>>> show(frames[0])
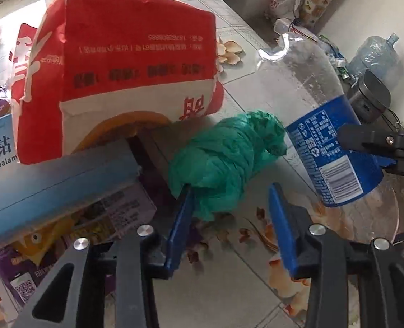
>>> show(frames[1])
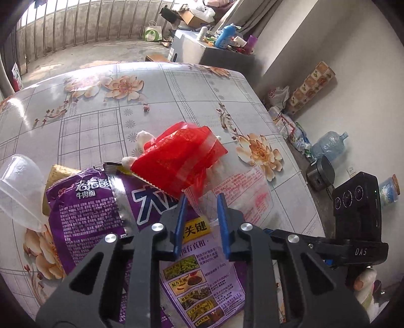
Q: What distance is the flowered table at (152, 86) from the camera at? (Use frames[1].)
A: 25.2 cm.
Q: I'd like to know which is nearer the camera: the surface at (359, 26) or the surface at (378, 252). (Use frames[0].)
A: The surface at (378, 252).
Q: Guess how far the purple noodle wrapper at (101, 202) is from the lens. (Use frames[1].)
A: 10.6 cm.
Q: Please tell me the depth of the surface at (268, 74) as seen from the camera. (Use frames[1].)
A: 114.7 cm.
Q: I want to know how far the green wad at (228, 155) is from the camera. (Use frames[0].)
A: 14.7 cm.
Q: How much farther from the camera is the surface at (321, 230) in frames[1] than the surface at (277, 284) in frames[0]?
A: 5.7 cm.
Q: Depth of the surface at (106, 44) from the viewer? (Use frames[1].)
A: 115.6 cm.
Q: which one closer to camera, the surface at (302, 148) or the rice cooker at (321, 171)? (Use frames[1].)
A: The rice cooker at (321, 171).
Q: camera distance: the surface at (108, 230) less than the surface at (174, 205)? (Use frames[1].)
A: Yes.
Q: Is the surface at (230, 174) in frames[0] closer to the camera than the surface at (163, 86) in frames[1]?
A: Yes.
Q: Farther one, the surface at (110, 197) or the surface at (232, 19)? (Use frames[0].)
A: The surface at (232, 19).
